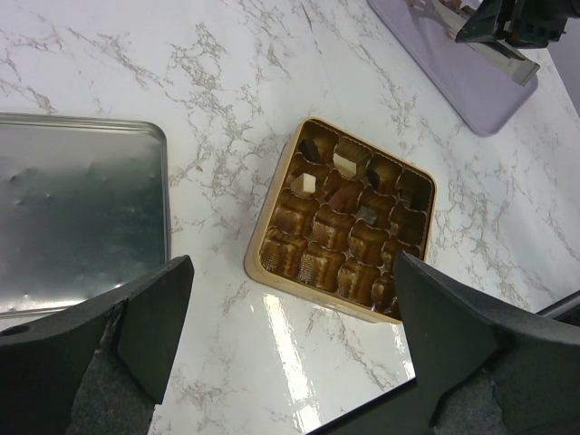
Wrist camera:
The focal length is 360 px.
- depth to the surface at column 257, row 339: 36.3 centimeters
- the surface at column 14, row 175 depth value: 32.2 centimeters
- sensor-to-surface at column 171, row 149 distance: 38.0 centimeters
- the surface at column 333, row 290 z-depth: 37.4 centimeters
